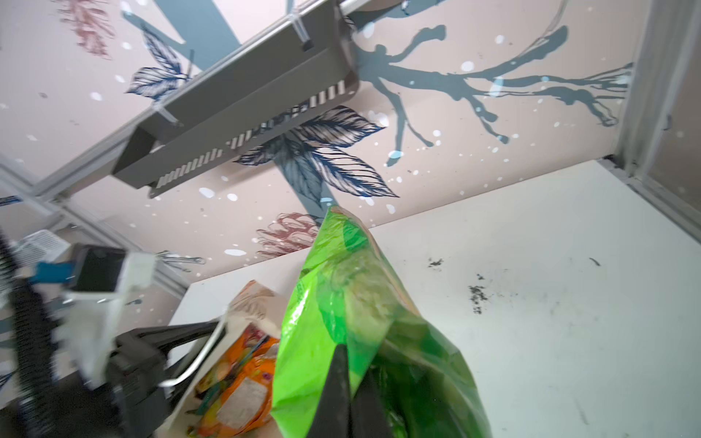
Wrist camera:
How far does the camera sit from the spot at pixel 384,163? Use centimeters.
I'd estimate 53.2 centimeters.

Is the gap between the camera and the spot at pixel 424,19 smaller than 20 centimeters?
no

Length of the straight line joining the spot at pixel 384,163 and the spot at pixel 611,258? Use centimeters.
The distance is about 38.8 centimeters.

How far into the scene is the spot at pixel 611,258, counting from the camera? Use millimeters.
I'd say 355 millimeters.

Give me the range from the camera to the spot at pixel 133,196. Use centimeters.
I'd estimate 62.0 centimeters.

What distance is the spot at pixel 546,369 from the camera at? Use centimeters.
Roughly 30.9 centimeters from the viewpoint.

